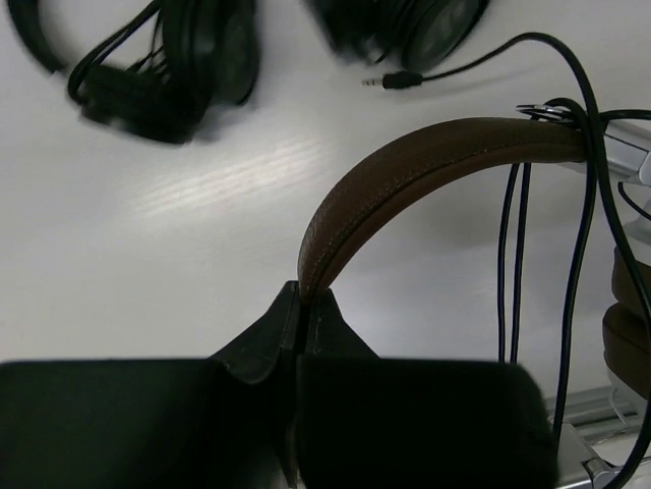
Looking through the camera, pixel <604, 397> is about 31.4 cm away.
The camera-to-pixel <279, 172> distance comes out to 28.7 cm.
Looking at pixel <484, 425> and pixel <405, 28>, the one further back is pixel <405, 28>.
